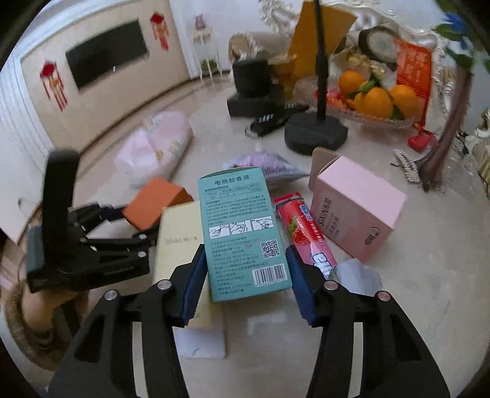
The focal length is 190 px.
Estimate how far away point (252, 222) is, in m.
0.114
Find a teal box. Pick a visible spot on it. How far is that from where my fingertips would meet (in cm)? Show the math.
Where the fingertips would meet: at (249, 253), depth: about 12.9 cm
Teal box: at (245, 256), depth: about 10.6 cm
Forward = object depth - fingertip depth = 10.6 - 12.9 = -2.3 cm
Right of the fingertips: about -0.3 cm
Down from the fingertips: about -0.5 cm
Distance = sqrt(forward^2 + right^2 + down^2) = sqrt((-2.3)^2 + (-0.3)^2 + (-0.5)^2) = 2.4 cm
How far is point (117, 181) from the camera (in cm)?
29.9
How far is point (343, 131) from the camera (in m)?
0.257
